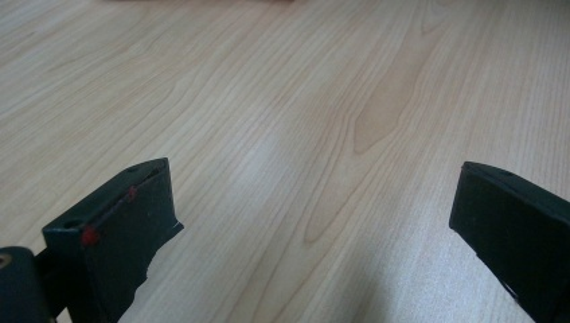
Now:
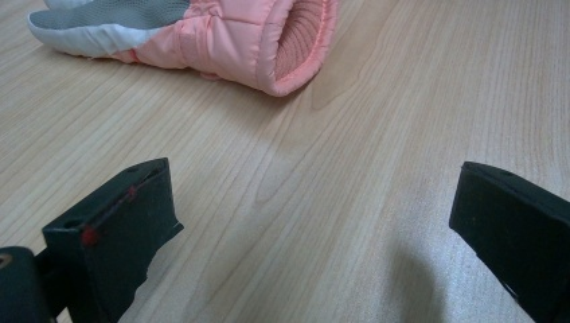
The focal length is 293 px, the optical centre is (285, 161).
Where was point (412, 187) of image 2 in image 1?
[447, 238]
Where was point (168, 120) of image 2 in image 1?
[220, 151]
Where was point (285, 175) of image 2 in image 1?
[331, 216]
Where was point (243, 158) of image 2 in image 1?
[292, 196]
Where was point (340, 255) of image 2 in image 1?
[382, 298]
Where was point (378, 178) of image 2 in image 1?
[416, 226]
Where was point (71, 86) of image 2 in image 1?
[126, 107]
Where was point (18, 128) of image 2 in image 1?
[79, 146]
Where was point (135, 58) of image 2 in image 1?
hidden
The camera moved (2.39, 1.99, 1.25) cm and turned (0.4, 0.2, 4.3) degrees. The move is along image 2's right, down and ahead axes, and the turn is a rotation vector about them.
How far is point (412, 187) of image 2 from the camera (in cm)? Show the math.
In image 1: (447, 238)
Lens distortion: small
Corrected for the turn = (447, 238) rotated by (-0.4, -0.2, -4.3) degrees = (451, 228)
Shift in y = 228 - 187 = 41 px
Pixels from centre = 228 - 161 = 67 px
Depth = (focal length * move down - pixels from centre * move ahead) / shift = (293 * 1.99 - 67 * 1.25) / 41 = (583.07 - 83.75) / 41 = 499.32 / 41 = 12.2 cm
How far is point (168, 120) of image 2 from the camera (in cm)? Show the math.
In image 1: (220, 151)
Lens distortion: small
Corrected for the turn = (220, 151) rotated by (-0.4, -0.2, -4.3) degrees = (218, 158)
Shift in x = 218 - 168 = 50 px
Pixels from centre = 218 - 285 = -67 px
Depth = (focal length * move right - pixels from centre * move ahead) / shift = (293 * 2.39 - (-67) * 1.25) / 50 = (700.27 - (-83.75)) / 50 = 784.02 / 50 = 15.7 cm
